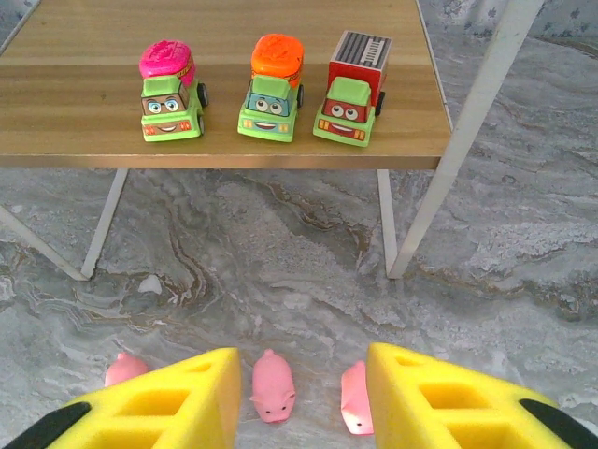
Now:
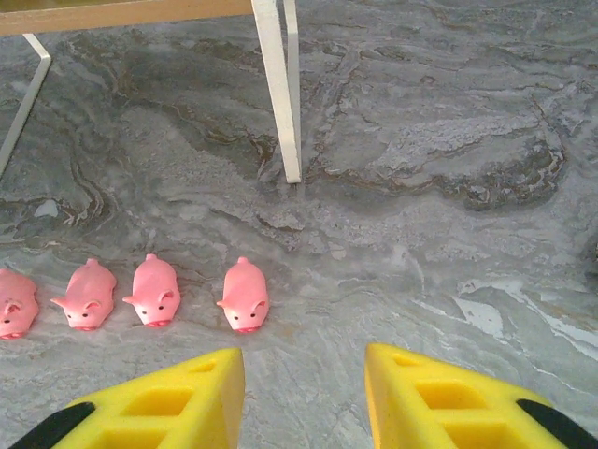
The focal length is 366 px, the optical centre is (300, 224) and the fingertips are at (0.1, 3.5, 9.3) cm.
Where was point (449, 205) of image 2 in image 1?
[542, 313]
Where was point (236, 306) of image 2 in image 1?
[359, 412]
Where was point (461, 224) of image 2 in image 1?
[555, 334]
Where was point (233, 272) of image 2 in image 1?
[351, 376]
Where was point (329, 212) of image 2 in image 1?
[428, 312]
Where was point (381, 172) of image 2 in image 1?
[474, 273]
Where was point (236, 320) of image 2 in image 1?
[359, 426]
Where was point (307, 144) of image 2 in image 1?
[401, 237]
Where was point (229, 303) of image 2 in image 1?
[351, 409]
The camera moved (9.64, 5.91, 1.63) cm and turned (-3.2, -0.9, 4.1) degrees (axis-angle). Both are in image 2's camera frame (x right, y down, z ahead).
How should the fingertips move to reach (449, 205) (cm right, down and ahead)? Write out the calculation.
Match in image 1: (542, 313)
Lens distortion: small
With the camera's turn undone = (542, 313) rotated by (3.2, 0.9, -4.1) degrees = (553, 275)
Disparity in x = 553 − 449 = 104 px
Pixels from centre = 553 − 300 = 253 px
Depth = (focal length × move right − pixels from centre × move ahead) / disparity = (366 × 9.64 − 253 × 1.63) / 104 = (3528.24 − 412.39) / 104 = 3115.85 / 104 = 30.0 cm
Right of the camera = (x − centre x) × depth / focal length = (449 − 300) × 30.0 / 366 = 12.2 cm
Down from the camera = (y − centre y) × depth / focal length = (205 − 224) × 30.0 / 366 = -1.6 cm
From the fingertips = (right, down, depth) − fingertips = (12.2, -1.6, 30.0) − (0.1, 3.5, 9.3) = (12.1, -5.1, 20.7) cm
Is that point where the fingertips would close? no
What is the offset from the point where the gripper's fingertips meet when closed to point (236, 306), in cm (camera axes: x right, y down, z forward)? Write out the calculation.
Match in image 1: (359, 412)
Lens distortion: small
With the camera's turn undone = (359, 412) rotated by (3.2, 0.9, -4.1) degrees = (376, 383)
Disparity in x = 376 − 236 = 140 px
Pixels from centre = 376 − 300 = 76 px
Depth = (focal length × move right − pixels from centre × move ahead) / disparity = (366 × 9.64 − 76 × 1.63) / 140 = (3528.24 − 123.88) / 140 = 3404.36 / 140 = 24.3 cm
Right of the camera = (x − centre x) × depth / focal length = (236 − 300) × 24.3 / 366 = -4.2 cm
Down from the camera = (y − centre y) × depth / focal length = (306 − 224) × 24.3 / 366 = 5.4 cm
From the fingertips = (right, down, depth) − fingertips = (-4.2, 5.4, 24.3) − (0.1, 3.5, 9.3) = (-4.3, 1.9, 15.0) cm
Is that point where the fingertips would close? no
